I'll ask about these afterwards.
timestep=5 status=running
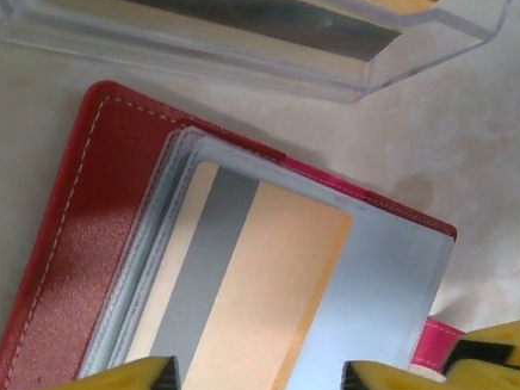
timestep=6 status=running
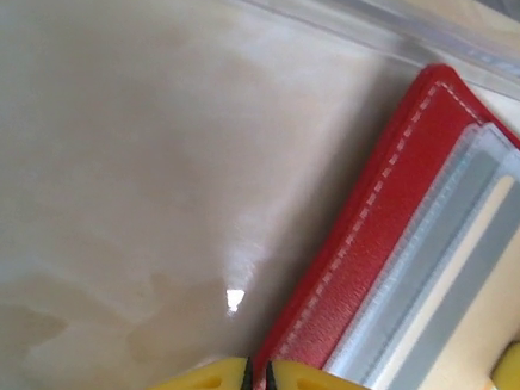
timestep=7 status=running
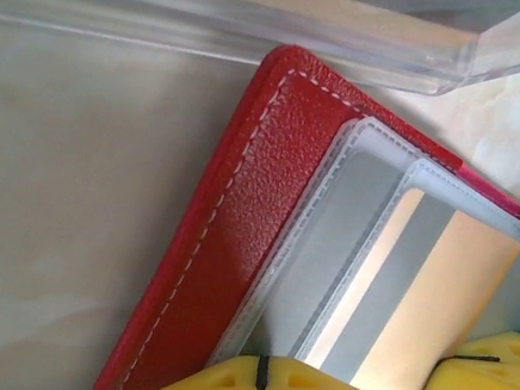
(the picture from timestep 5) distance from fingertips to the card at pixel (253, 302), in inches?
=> 1.6
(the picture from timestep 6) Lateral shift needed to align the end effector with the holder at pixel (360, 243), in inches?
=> right by 0.8
